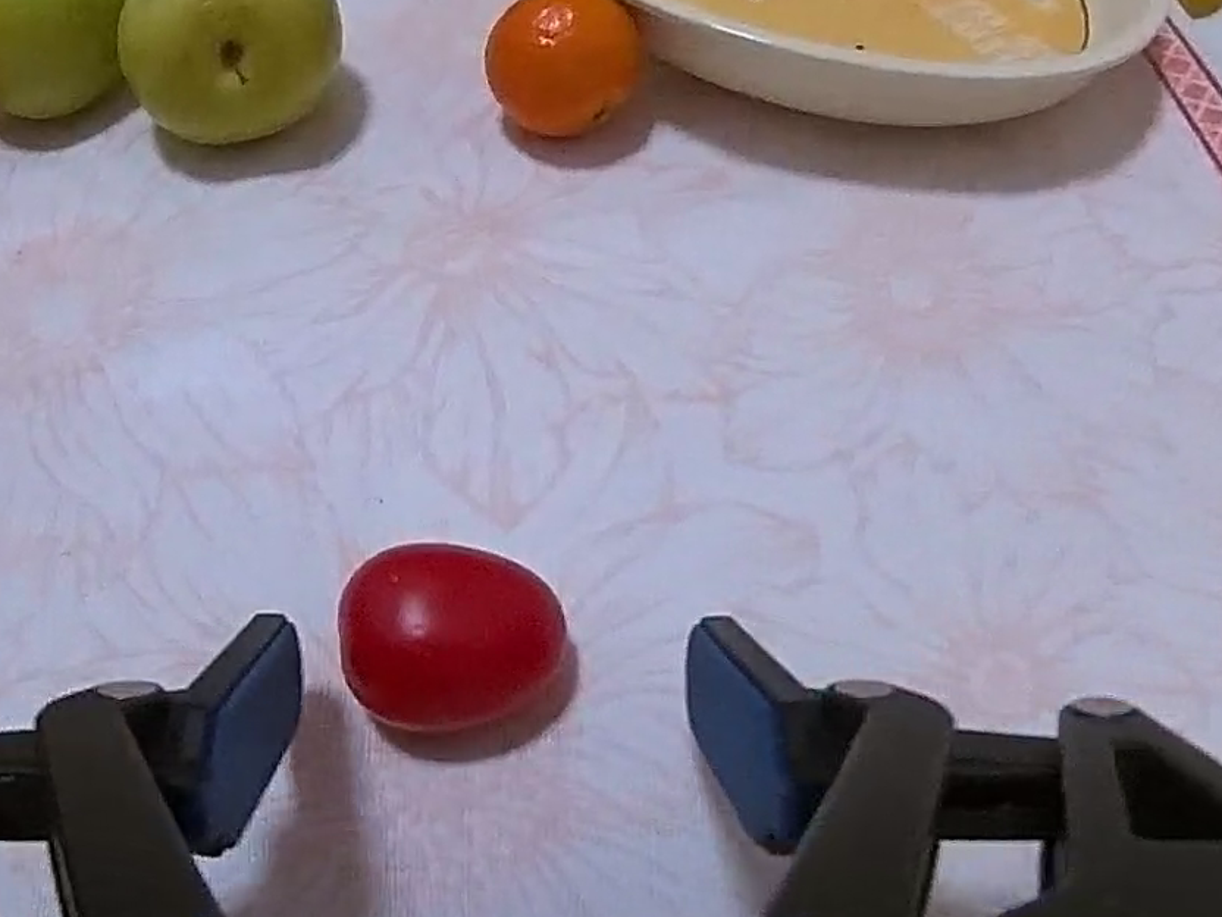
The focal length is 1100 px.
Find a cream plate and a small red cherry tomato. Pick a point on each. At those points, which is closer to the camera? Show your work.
Cream plate: pixel (851, 15), depth: about 28.7 cm
Small red cherry tomato: pixel (451, 639), depth: about 15.9 cm
Compare the depths: 15.9 < 28.7
Answer: small red cherry tomato
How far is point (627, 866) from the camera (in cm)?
15.6
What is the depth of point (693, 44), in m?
0.244
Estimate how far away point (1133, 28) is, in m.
0.238
